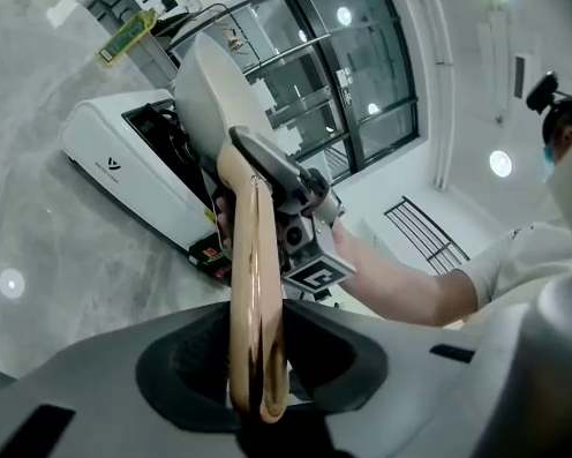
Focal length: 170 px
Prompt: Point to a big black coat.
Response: I can't spot any big black coat.

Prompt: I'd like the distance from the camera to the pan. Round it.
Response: 0.13 m

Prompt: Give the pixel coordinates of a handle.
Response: (x=250, y=297)

